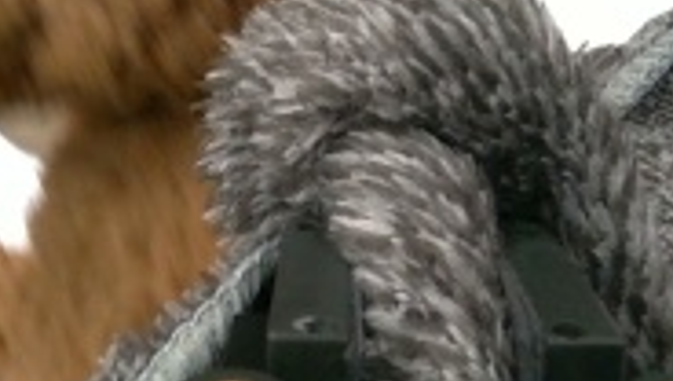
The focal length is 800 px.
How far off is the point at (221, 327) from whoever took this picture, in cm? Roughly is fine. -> 9 centimetres.
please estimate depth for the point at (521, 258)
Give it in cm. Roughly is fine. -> 9 centimetres.
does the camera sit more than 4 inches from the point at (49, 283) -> Yes.
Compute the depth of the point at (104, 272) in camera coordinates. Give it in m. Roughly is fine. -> 0.17 metres.
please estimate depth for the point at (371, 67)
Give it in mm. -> 93 millimetres.
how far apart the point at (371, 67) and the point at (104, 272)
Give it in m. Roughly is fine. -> 0.10 metres.
